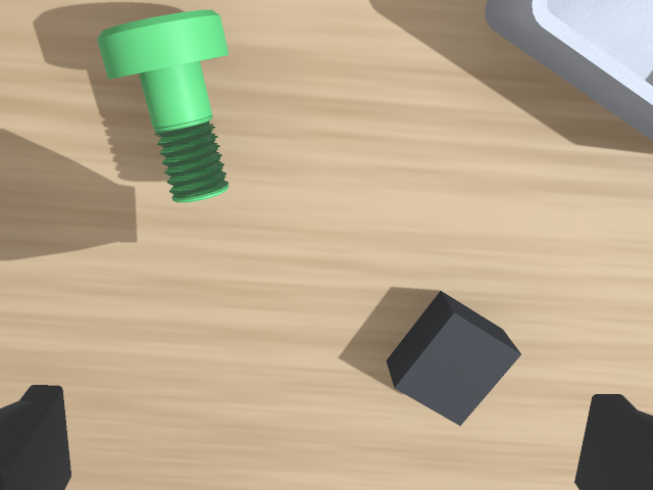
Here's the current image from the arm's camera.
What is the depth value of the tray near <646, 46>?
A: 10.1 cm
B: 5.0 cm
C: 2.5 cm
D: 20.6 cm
D: 20.6 cm
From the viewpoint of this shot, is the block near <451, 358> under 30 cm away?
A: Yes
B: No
A: Yes
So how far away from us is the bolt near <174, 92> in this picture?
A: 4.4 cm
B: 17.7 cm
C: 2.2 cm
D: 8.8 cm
B: 17.7 cm
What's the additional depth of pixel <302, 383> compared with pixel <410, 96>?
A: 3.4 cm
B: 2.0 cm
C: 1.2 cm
A: 3.4 cm
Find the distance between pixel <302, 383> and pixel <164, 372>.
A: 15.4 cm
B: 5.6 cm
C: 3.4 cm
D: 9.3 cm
B: 5.6 cm
